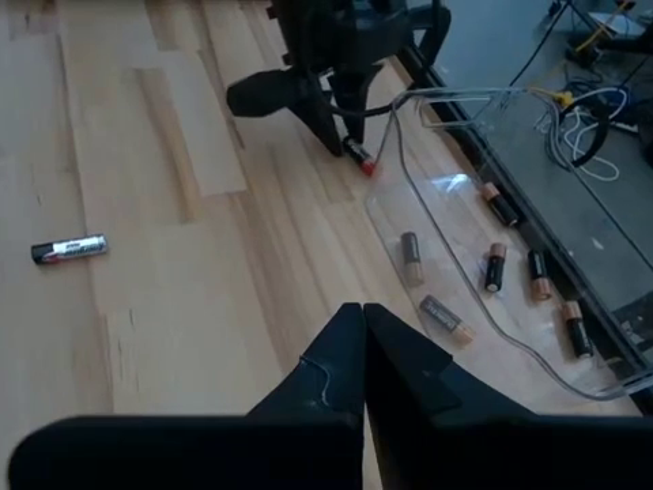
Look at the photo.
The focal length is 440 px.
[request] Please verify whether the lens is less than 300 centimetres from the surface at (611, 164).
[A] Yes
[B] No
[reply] A
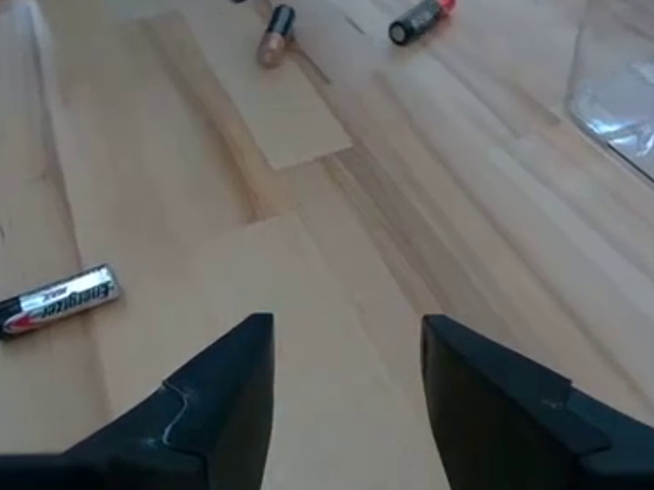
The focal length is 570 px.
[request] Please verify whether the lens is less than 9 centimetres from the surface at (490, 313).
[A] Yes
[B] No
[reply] B
